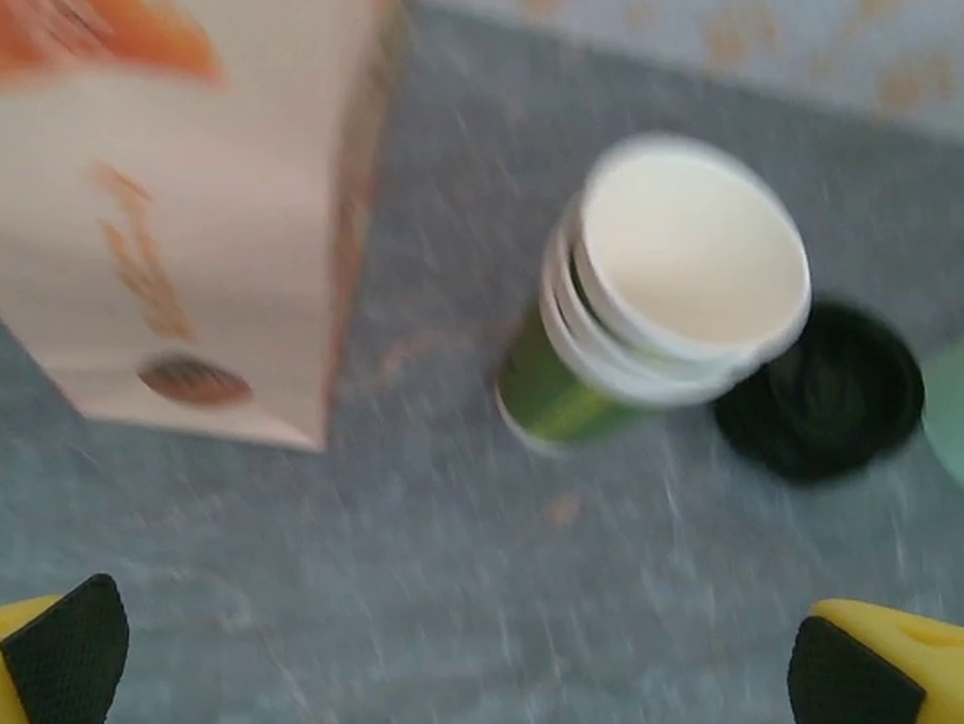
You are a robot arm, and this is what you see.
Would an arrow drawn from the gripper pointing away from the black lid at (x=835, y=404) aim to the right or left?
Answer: left
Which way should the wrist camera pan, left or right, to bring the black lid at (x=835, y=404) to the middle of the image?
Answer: right
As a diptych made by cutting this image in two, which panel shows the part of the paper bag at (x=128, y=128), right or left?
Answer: left
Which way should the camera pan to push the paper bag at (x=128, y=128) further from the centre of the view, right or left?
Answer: right
